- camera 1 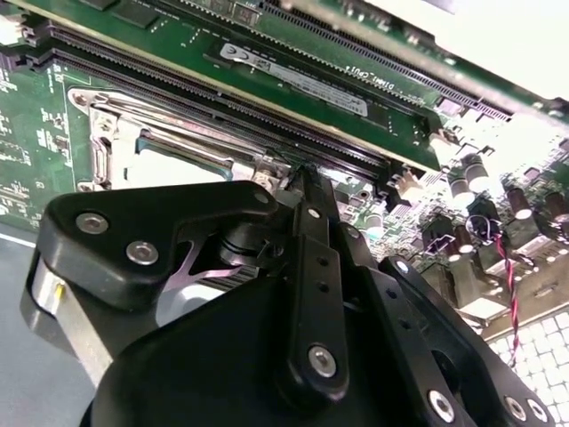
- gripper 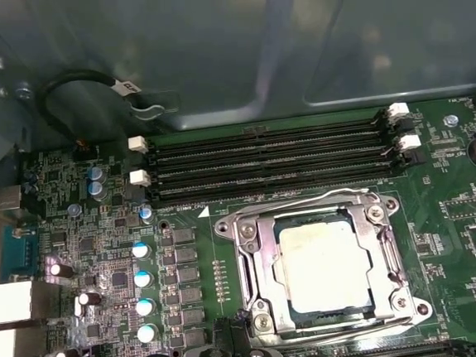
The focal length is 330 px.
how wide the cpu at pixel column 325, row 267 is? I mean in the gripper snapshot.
It's about 49 millimetres across.

